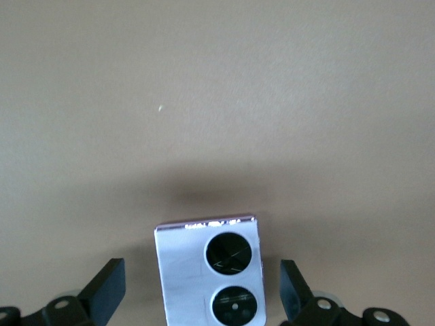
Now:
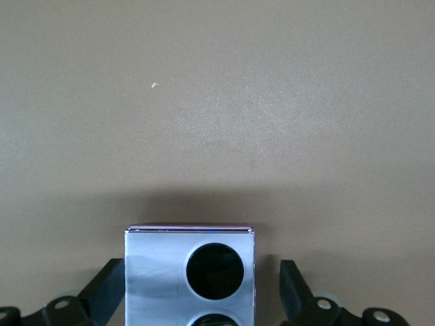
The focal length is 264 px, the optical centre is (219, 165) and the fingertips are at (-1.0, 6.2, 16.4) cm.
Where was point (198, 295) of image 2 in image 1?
[218, 273]
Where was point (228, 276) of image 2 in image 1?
[239, 256]
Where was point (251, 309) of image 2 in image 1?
[260, 279]
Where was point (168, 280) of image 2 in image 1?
[193, 264]
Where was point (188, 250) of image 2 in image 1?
[206, 239]
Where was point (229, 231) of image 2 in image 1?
[236, 221]
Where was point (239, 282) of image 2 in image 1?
[249, 259]
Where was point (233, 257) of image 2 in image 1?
[242, 241]
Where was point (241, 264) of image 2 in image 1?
[249, 246]
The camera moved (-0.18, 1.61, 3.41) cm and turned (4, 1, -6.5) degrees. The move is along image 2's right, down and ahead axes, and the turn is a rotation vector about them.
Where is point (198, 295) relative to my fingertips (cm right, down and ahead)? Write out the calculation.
Match in image 1: (218, 273)
Lens distortion: small
Without the rotation = (218, 273) rotated by (-4, -1, 6.5) degrees = (200, 294)
Parallax in x = 200 − 198 = 2 px, too small to triangulate
Estimated depth ≈ 14.5 cm
Right of the camera = (x − centre x) × depth ÷ focal length = (198 − 219) × 14.5 ÷ 264 = -1.2 cm
Down from the camera = (y − centre y) × depth ÷ focal length = (295 − 165) × 14.5 ÷ 264 = 7.1 cm
Offset = (right, down, depth) − fingertips = (-1.2, 7.1, 14.5) − (-1.0, 6.2, 16.4) = (-0.2, 0.9, -1.9) cm
Would the fingertips close on that exact spot? yes
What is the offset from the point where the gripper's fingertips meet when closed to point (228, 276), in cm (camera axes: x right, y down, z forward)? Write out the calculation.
Match in image 1: (239, 256)
Lens distortion: small
Without the rotation = (239, 256) rotated by (-4, -1, 6.5) degrees = (223, 279)
Parallax in x = 223 − 228 = -5 px, too small to triangulate
Estimated depth ≈ 14.5 cm
Right of the camera = (x − centre x) × depth ÷ focal length = (228 − 219) × 14.5 ÷ 264 = 0.5 cm
Down from the camera = (y − centre y) × depth ÷ focal length = (276 − 165) × 14.5 ÷ 264 = 6.1 cm
Offset = (right, down, depth) − fingertips = (0.5, 6.1, 14.5) − (-1.0, 6.2, 16.4) = (1.5, -0.1, -1.9) cm
Would the fingertips close on that exact spot? yes
